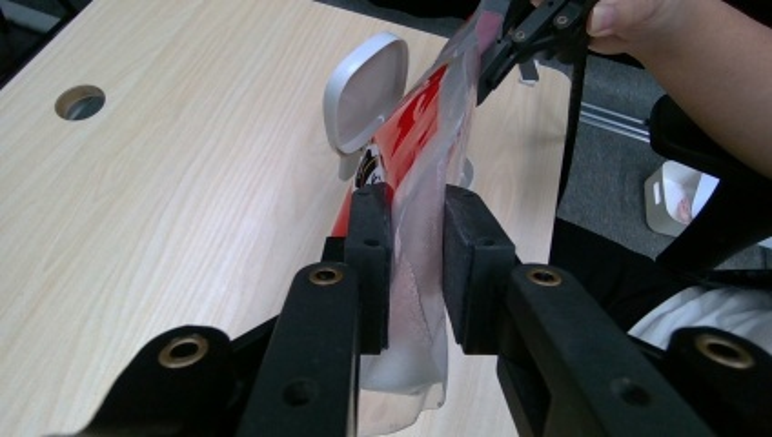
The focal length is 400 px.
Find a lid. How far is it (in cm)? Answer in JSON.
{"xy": [368, 79], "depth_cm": 25.5}
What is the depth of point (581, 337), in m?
0.060
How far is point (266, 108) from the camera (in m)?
0.435
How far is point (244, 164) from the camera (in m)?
0.403
